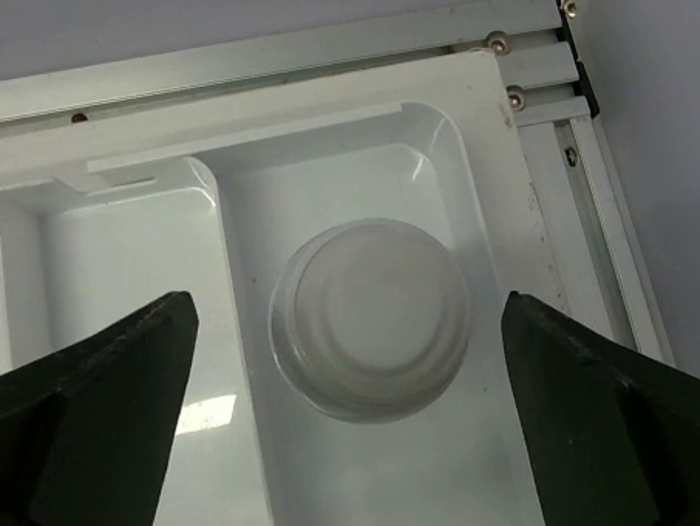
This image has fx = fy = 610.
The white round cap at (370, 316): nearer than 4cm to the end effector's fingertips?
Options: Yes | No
No

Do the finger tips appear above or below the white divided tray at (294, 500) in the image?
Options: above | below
above

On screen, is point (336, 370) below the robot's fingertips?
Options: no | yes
yes

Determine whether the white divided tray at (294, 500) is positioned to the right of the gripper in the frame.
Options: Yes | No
No

